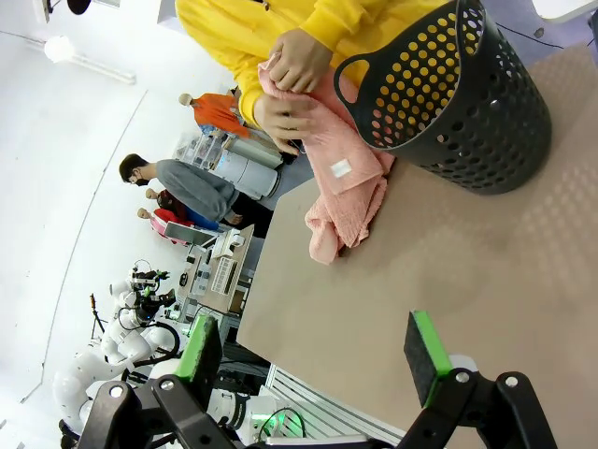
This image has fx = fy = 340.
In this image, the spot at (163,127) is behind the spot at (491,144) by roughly 3.7 m.
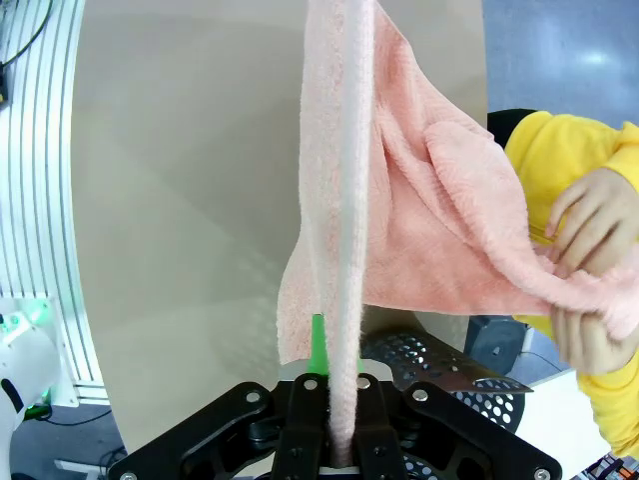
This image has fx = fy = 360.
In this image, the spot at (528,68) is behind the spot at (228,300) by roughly 1.0 m.
